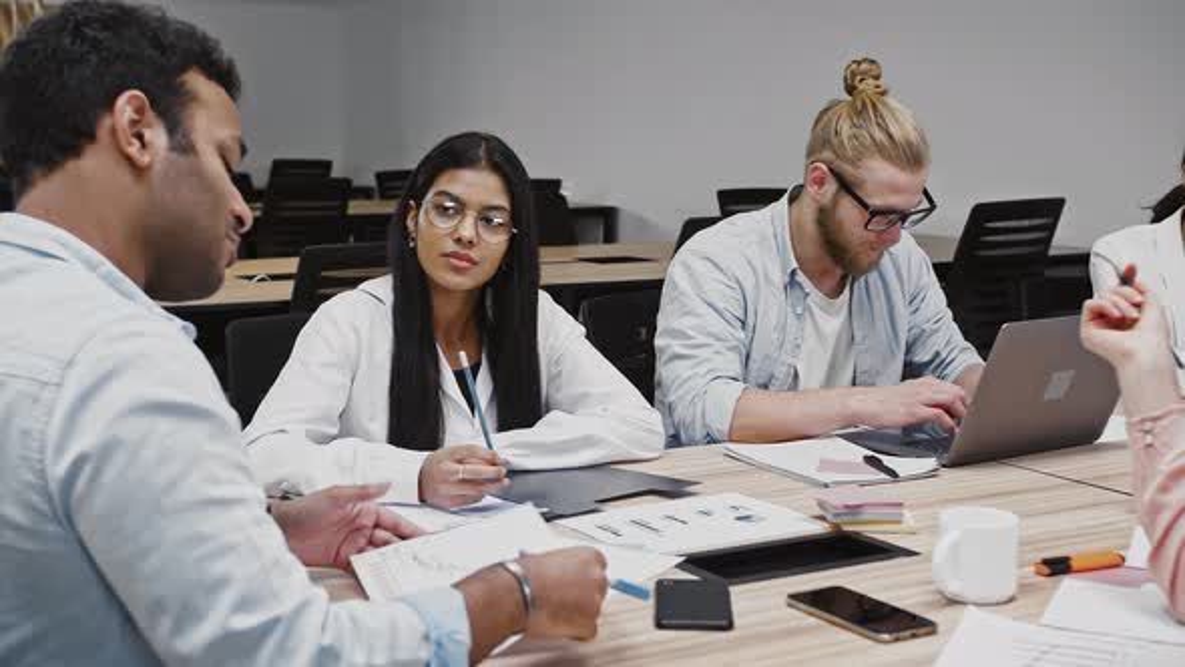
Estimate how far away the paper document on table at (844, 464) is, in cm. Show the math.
Edge pixels: (724, 447), (939, 468)
True size across the line of sight ≈ 33.3 cm
Size in pixels = √((939 − 724)² + (468 − 447)²) = 216 px
Focal length ≈ 1300 px
Distance = focal length × true size ÷ size in pixels = 1300 × 33.3 ÷ 216 = 200.4 cm
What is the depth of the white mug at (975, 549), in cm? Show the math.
Edge pixels: (976, 506), (976, 605)
True size across the line of sight ≈ 10.4 cm
Size in pixels = 605 − 506 = 99 px
Distance = focal length × true size ÷ size in pixels = 1300 × 10.4 ÷ 99 = 136.6 cm
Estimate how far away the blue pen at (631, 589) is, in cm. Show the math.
Edge pixels: (610, 583), (652, 596)
True size across the line of sight ≈ 4.7 cm
Size in pixels = √((652 − 610)² + (596 − 583)²) = 44 px
Distance = focal length × true size ÷ size in pixels = 1300 × 4.7 ÷ 44 = 138.9 cm
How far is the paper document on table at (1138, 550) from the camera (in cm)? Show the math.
Edge pixels: (1140, 525), (1134, 568)
True size across the line of sight ≈ 5.1 cm
Size in pixels = √((1140 − 1134)² + (568 − 525)²) = 43 px
Distance = focal length × true size ÷ size in pixels = 1300 × 5.1 ÷ 43 = 154.2 cm
